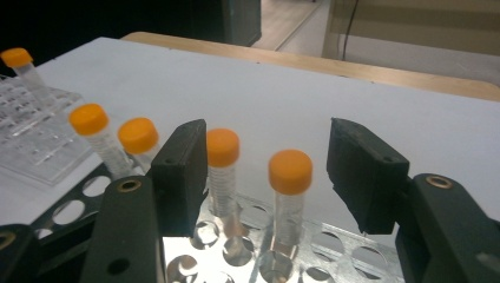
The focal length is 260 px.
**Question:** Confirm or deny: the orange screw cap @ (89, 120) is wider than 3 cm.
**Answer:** nope

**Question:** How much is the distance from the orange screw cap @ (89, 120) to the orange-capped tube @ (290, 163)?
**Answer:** approx. 12.8 cm

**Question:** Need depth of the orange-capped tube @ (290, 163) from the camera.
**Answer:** approx. 12.0 cm

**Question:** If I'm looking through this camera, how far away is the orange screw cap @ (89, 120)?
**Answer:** approx. 15.9 cm

